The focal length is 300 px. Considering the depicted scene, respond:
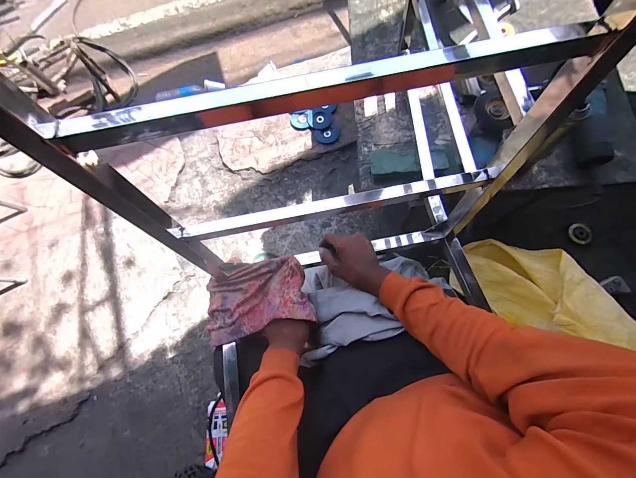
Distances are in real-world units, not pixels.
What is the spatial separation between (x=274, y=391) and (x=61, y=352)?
39.77 inches

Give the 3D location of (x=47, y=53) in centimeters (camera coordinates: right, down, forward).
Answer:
(-117.9, -80.9, 129.1)

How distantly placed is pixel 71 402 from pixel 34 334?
0.904 feet

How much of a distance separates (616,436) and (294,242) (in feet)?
3.121

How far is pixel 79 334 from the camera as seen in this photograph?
1038 millimetres

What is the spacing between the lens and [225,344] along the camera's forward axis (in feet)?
1.778

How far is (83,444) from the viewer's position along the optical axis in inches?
37.66

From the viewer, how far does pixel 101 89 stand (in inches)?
56.04

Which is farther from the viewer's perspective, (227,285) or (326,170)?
(326,170)

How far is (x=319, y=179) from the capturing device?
1.168 metres

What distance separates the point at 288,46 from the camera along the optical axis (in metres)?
1.517

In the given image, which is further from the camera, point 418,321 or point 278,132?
point 278,132

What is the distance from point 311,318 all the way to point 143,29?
6.098ft

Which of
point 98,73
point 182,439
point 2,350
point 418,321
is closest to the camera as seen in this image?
point 418,321

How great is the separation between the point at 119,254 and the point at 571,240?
5.220 ft

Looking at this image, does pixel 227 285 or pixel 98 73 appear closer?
pixel 227 285

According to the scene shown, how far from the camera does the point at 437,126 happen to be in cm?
74.8

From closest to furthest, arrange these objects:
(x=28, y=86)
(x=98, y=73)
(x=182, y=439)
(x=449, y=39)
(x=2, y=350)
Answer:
(x=449, y=39) < (x=182, y=439) < (x=2, y=350) < (x=28, y=86) < (x=98, y=73)

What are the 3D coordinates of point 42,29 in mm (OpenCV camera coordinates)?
(-1487, -1132, 1596)

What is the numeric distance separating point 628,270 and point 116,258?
1731 mm

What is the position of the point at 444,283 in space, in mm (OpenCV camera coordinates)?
(234, 83, 549)

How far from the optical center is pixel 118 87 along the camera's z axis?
152.3 cm

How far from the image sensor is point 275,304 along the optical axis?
538 millimetres
